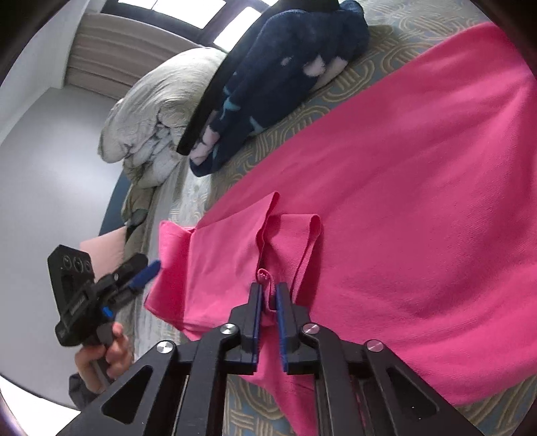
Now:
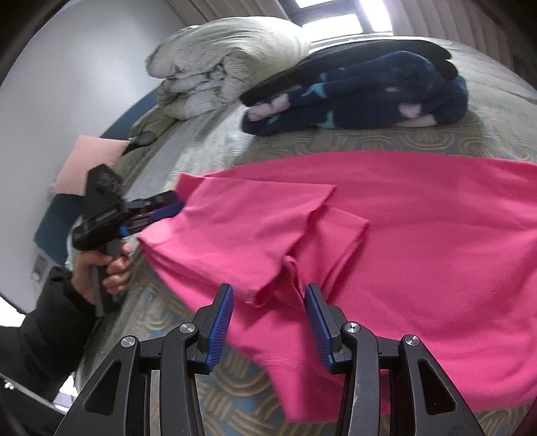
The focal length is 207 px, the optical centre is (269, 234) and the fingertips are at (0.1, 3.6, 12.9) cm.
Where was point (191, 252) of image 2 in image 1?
[199, 309]
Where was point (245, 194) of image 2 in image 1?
[218, 236]
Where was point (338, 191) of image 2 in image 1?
[281, 194]
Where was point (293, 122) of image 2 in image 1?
[231, 145]
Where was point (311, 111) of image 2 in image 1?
[237, 126]
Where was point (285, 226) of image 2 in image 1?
[247, 255]
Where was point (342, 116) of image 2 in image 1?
[263, 115]
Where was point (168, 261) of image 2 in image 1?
[189, 325]
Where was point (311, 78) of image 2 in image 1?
[218, 98]
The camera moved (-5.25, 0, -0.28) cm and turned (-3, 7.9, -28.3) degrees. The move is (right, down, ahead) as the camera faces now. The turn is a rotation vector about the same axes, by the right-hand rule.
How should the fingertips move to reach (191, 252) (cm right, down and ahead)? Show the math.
Match in image 1: (199, 309)
Lens distortion: too large to triangulate
Estimated depth ≈ 20.7 cm
Right of the camera ≈ -8.2 cm
Down from the camera ≈ 1.9 cm
From the fingertips = (right, down, depth) - fingertips = (-8.2, 1.9, 20.7) - (0.1, 3.6, 12.9) = (-8.3, -1.7, 7.8) cm
Would closing now pinch that exact spot? no
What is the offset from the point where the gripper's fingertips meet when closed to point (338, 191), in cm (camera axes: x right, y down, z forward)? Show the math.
Match in image 1: (281, 194)
Lens distortion: small
With the camera's turn undone = (281, 194) rotated by (3, -7.9, 28.3) degrees = (274, 187)
Shift in x = 274 - 338 = -64 px
Pixels from centre = 274 - 269 = 5 px
Depth = (focal length · move right - pixels from centre · move ahead) / shift = (207 · (-5.25) - 5 · (-0.28)) / (-64) = (-1086.75 - (-1.4)) / (-64) = -1085.35 / (-64) = 17.0 cm
Right of the camera ≈ 6.1 cm
Down from the camera ≈ -3.8 cm
From the fingertips = (right, down, depth) - fingertips = (6.1, -3.8, 17.0) - (0.1, 3.6, 12.9) = (6.0, -7.4, 4.1) cm
Would closing now pinch that exact spot? no
